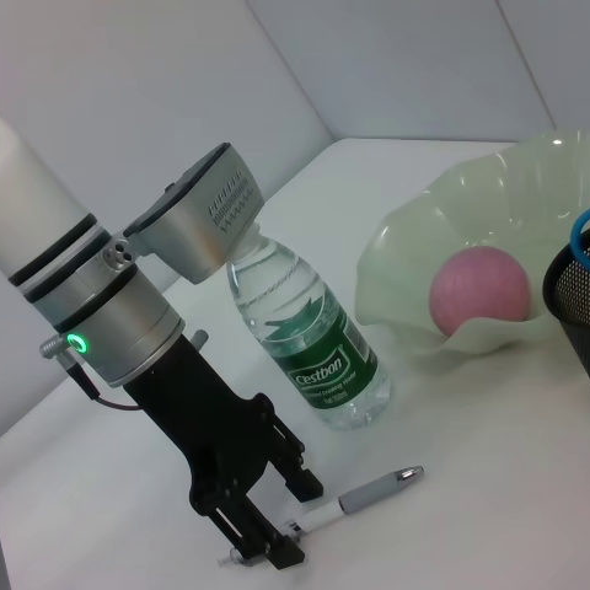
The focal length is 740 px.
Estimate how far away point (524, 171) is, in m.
0.58
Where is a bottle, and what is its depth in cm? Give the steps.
Pixel: (289, 307)
Edges: (271, 356), (337, 302)
Span in pixels = √((337 − 271)² + (356 − 302)²) = 85 px
Physical span ≈ 5.6 cm
Distance = focal length × physical span / span in pixels = 740 × 5.6 / 85 = 48.8 cm
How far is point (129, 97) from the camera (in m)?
0.88
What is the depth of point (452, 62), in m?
0.69
